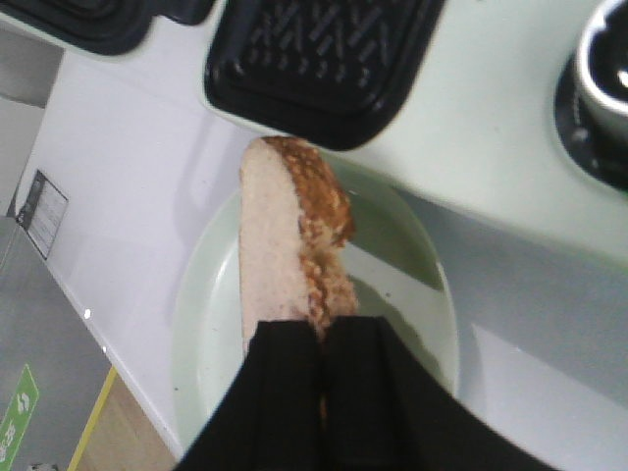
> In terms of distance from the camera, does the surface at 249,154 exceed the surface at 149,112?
no
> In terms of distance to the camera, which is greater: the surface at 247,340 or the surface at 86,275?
the surface at 86,275
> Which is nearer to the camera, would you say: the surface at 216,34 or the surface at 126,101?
the surface at 216,34
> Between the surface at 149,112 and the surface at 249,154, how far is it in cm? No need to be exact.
29 centimeters
